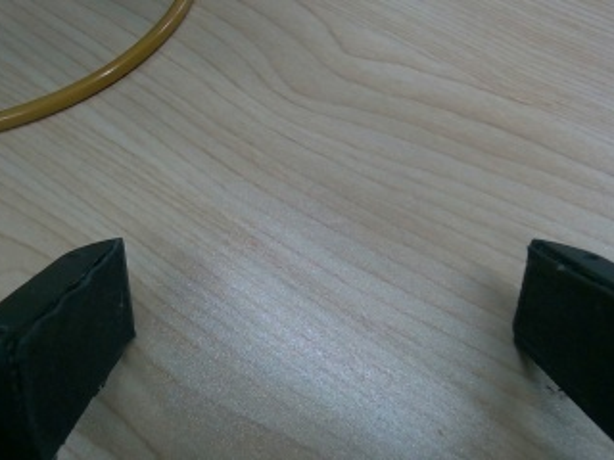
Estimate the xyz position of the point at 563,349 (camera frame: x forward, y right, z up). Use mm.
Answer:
(76, 45, -21)

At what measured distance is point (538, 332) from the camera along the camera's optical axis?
3.18 inches

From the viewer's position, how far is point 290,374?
9.3cm

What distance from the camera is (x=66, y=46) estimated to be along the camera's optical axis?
138 millimetres

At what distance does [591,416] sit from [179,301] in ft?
0.28

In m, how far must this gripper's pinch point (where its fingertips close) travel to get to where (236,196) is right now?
0.03

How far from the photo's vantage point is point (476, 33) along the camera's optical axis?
0.15 m

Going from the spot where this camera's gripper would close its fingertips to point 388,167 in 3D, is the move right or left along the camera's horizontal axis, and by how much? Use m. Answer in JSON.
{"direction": "right", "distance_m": 0.020}

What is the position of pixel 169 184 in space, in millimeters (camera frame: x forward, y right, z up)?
(114, -38, 13)

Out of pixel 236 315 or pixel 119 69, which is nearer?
pixel 236 315

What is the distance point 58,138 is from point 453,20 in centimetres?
13.8

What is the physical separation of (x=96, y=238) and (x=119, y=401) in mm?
42

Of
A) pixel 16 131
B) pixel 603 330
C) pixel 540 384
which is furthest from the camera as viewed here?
pixel 16 131

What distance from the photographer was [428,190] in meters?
0.12

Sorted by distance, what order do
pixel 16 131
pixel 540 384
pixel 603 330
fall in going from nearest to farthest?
pixel 603 330
pixel 540 384
pixel 16 131

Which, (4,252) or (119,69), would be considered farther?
(119,69)

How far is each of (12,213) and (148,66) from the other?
63 mm

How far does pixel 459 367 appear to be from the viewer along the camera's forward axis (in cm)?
9.5

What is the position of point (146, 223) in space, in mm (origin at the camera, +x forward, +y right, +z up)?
(108, -42, 2)

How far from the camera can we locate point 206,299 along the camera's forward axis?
9.9 cm

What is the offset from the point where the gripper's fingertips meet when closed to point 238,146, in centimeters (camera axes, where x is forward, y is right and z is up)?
(0.8, -2.3, 3.1)

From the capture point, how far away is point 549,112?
13.1cm

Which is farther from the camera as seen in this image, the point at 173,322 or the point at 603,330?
the point at 173,322

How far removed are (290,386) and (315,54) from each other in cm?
10.5

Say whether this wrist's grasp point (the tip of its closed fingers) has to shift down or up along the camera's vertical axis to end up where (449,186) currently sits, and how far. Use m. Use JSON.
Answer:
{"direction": "up", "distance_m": 0.018}

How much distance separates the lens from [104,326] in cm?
7.2
